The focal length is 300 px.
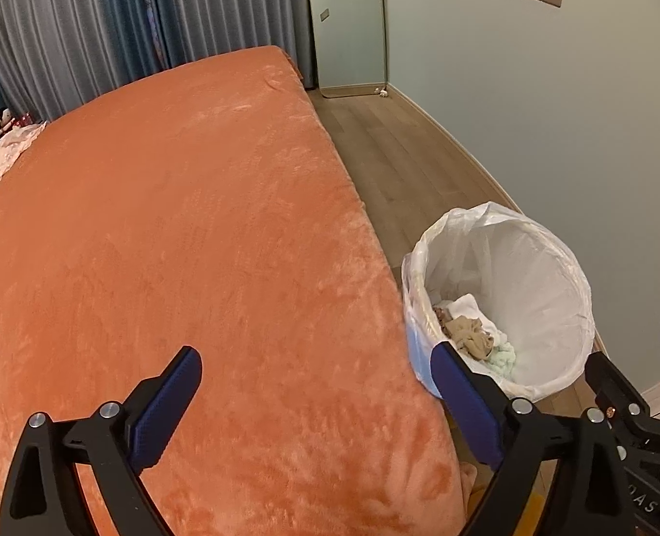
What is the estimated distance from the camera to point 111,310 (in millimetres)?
310

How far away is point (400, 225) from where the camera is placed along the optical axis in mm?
1058

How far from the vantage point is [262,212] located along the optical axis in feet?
1.320

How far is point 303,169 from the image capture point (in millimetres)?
458

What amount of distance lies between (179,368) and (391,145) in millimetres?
1495

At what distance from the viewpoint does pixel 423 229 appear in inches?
41.11

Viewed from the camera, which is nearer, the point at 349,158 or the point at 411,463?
the point at 411,463

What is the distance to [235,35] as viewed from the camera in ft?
4.466

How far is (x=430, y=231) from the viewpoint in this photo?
1.075 feet

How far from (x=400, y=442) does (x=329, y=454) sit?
63mm

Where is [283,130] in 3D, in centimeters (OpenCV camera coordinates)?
(-9.0, -27.4, 54.5)

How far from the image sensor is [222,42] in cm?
137.9

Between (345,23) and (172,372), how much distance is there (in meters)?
2.123

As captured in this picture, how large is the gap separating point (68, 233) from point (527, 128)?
1.372 meters

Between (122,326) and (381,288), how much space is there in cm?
31.7

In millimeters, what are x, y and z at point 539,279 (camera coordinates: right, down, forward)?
(305, 19, 357)

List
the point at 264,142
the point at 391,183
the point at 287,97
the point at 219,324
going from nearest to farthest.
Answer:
the point at 219,324
the point at 264,142
the point at 287,97
the point at 391,183

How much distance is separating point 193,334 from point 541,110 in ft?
3.811

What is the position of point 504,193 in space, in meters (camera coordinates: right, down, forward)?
(0.733, -0.303, 1.067)

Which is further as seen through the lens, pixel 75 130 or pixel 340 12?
pixel 340 12

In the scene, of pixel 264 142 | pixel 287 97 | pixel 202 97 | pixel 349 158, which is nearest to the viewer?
pixel 264 142

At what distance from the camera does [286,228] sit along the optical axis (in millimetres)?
381

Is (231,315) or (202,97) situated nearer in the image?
(231,315)
